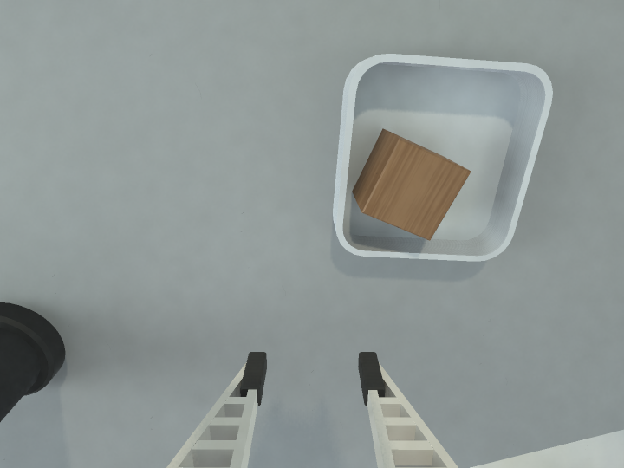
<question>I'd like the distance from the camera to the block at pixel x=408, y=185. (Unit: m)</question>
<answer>It's 0.236 meters away.</answer>
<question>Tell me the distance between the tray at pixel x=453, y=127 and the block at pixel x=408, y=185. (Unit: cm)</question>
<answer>Roughly 7.4 centimeters in a straight line.</answer>
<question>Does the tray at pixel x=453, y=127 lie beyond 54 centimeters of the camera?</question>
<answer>no</answer>
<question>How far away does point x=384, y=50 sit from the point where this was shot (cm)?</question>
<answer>About 25.6 centimeters from the camera.</answer>
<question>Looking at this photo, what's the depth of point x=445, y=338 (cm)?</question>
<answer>It's about 35.0 centimeters away.</answer>
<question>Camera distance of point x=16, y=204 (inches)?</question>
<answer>Approximately 11.4 inches.</answer>
